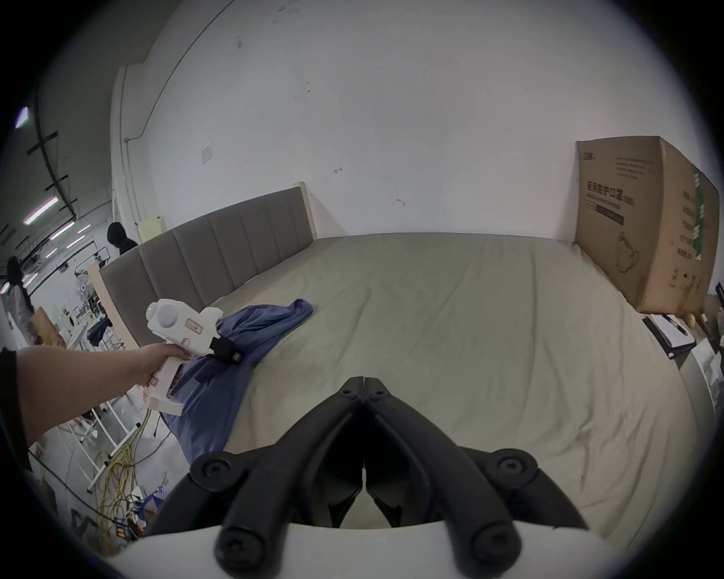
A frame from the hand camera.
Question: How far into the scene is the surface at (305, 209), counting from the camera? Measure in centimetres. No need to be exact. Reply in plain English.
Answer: The range from the camera to the surface at (305, 209) is 124 cm.

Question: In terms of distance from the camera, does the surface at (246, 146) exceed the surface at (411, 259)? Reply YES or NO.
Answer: YES

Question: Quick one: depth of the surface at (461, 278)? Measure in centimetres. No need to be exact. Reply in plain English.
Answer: Relative to the camera, the surface at (461, 278) sits at a depth of 58 cm.

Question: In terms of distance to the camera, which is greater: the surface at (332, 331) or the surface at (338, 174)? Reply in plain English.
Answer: Given the surface at (332, 331) and the surface at (338, 174), the farther one from the lens is the surface at (338, 174).

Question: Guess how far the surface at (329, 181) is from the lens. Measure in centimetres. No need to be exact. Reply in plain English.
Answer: Judging by eye, the surface at (329, 181) is 115 cm from the camera.

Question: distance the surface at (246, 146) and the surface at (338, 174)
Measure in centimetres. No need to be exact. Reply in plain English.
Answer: The surface at (338, 174) lies at a distance from the surface at (246, 146) of about 86 cm.

